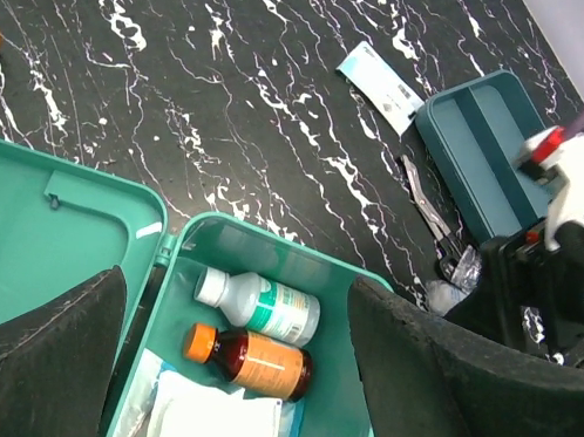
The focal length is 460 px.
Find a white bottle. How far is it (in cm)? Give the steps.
Position in the image: (262, 305)
Opposite edges: (197, 284), (317, 323)
Size in pixels = sqrt((317 - 197)**2 + (323 - 284)**2) = 126 px
Physical size ~ 10.2 cm
Depth = focal length * physical size / size in pixels = 460 * 10.2 / 126 = 37.2 cm
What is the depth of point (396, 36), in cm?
53.6
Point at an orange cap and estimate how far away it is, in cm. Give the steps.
Position in the image: (202, 336)
Opposite edges: (192, 360), (206, 325)
Size in pixels = sqrt((206 - 192)**2 + (360 - 325)**2) = 38 px
Physical size ~ 2.8 cm
Depth = focal length * physical size / size in pixels = 460 * 2.8 / 38 = 33.9 cm
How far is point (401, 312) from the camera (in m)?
0.106
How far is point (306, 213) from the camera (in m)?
0.446
